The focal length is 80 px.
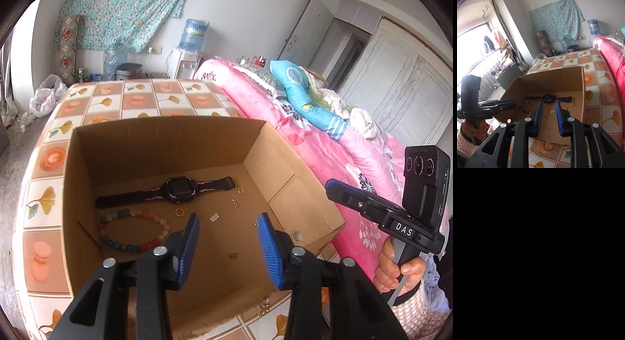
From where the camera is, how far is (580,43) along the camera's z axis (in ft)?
5.210

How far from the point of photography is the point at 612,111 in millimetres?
152

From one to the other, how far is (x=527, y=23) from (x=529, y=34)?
340 mm

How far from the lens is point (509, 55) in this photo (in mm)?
1818

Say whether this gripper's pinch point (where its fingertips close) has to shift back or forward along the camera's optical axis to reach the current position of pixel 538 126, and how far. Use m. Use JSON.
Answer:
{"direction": "back", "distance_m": 0.057}

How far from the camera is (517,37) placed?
5.073 feet

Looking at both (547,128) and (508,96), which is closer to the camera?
(547,128)

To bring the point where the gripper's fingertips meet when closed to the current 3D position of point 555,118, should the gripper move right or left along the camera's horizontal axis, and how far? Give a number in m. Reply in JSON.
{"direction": "right", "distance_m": 0.030}

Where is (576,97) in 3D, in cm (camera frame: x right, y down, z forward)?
(12.7, 5.0, 26.6)

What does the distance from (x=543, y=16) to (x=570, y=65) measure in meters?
1.843

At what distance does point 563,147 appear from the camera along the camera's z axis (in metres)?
0.160

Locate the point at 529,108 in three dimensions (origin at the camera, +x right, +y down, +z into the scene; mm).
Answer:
(-52, 105, 335)

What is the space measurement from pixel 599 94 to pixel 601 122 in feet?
0.335

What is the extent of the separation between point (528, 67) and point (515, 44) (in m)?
0.705

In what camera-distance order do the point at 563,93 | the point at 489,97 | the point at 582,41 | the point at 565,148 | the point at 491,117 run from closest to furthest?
the point at 491,117
the point at 565,148
the point at 563,93
the point at 582,41
the point at 489,97

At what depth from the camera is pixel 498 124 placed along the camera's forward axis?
336 millimetres

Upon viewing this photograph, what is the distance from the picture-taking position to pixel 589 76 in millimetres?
304

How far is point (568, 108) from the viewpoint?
0.827 feet

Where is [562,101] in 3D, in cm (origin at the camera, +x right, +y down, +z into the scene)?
(7.8, 6.6, 28.3)

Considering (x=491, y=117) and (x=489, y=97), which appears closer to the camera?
(x=491, y=117)

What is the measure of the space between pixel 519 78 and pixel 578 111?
287 millimetres

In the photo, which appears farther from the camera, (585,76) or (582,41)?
(582,41)

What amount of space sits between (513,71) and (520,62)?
505mm

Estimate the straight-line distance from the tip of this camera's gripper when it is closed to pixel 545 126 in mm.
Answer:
152

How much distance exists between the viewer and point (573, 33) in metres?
1.491

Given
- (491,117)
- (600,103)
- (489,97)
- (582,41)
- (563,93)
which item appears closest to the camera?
(491,117)

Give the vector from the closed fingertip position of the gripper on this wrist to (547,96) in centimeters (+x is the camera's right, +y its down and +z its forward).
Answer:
(0.9, 1.3, 19.2)
